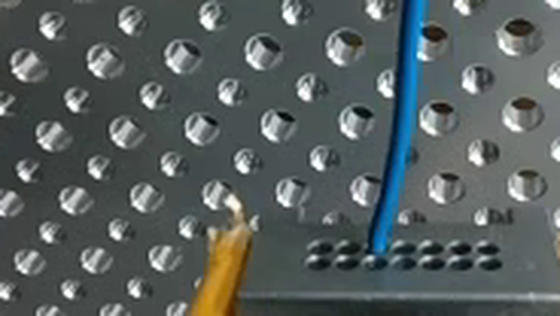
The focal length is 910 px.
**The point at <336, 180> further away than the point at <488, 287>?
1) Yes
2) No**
1) Yes

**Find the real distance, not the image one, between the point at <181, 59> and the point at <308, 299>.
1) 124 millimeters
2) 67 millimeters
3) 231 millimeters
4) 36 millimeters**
1) 124 millimeters

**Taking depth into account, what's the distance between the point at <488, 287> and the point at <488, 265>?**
6 millimeters

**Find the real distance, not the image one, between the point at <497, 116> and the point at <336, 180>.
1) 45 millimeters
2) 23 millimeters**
1) 45 millimeters

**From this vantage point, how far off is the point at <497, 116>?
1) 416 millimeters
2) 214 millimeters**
2) 214 millimeters

